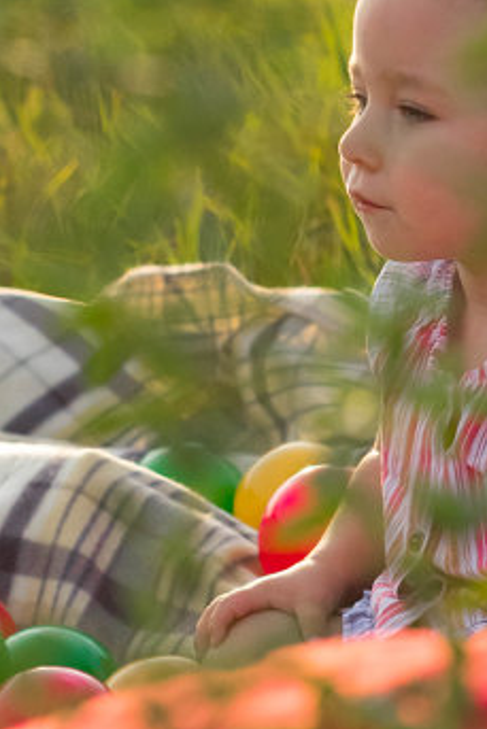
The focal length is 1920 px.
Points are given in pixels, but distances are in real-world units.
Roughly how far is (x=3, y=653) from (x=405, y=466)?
512 millimetres

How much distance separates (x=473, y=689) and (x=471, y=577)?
3.19 feet

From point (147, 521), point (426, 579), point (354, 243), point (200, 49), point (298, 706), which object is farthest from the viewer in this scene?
point (354, 243)

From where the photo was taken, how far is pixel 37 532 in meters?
2.51

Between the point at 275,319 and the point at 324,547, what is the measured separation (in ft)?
2.10

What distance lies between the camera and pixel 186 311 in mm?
688

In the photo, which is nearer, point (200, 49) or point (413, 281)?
point (200, 49)

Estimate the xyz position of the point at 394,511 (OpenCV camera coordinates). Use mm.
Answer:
(175, 170, 2232)

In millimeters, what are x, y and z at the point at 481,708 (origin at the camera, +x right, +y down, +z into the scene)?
(124, 179, 1007)

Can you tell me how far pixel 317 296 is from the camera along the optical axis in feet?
9.47

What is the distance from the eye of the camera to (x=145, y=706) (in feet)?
2.63

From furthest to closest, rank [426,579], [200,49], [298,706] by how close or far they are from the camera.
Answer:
[426,579], [298,706], [200,49]

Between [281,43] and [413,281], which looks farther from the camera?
[413,281]

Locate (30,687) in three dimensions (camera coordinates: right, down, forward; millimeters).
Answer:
(-209, 318, 1929)

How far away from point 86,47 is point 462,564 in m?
1.63

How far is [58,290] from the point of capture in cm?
64

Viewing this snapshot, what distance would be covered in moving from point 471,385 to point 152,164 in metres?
1.57

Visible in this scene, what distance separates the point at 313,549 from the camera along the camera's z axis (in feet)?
7.86

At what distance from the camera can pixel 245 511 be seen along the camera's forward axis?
2764 mm

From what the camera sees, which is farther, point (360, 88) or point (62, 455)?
point (62, 455)

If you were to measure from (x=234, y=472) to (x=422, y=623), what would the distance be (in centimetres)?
78

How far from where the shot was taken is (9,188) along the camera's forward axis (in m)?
3.54

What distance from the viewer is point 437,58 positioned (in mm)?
2002
